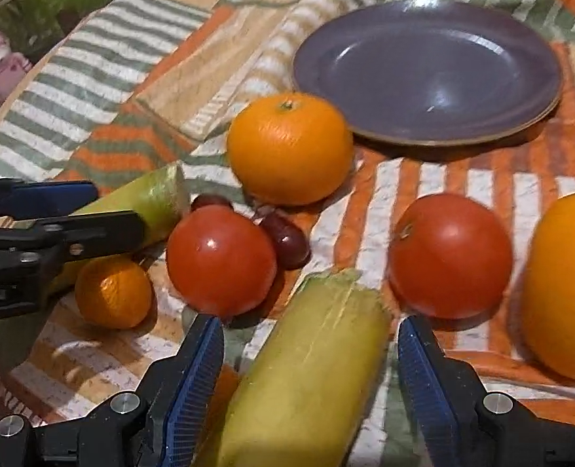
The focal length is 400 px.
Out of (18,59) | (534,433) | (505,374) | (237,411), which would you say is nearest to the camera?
(534,433)

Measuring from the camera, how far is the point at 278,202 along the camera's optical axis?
7.84 inches

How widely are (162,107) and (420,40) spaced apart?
204mm

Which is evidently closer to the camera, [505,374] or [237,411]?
[237,411]

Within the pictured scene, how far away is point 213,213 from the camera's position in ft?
0.540

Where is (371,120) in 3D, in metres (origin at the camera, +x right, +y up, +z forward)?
(0.049, 0.067, 0.229)

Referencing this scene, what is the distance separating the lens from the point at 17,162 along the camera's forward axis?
30.0 centimetres

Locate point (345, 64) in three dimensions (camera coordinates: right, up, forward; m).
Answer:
(0.041, 0.121, 0.271)

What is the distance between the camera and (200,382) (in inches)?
3.53

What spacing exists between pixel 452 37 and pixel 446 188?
0.166 metres

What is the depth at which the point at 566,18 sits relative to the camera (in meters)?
0.304

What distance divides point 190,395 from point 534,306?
0.109m

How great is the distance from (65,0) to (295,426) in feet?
5.099

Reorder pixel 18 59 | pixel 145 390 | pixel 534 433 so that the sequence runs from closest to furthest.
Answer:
pixel 534 433 → pixel 145 390 → pixel 18 59

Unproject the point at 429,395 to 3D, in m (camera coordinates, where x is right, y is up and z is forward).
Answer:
(0.031, -0.035, 0.080)

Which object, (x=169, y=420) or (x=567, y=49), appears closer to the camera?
(x=169, y=420)

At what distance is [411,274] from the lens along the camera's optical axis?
0.141m

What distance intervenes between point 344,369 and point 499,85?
219mm

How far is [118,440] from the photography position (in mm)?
62

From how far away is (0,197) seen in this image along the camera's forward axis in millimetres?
166

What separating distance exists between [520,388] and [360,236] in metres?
0.097

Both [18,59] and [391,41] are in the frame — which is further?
[18,59]

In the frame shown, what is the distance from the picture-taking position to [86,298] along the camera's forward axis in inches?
6.56
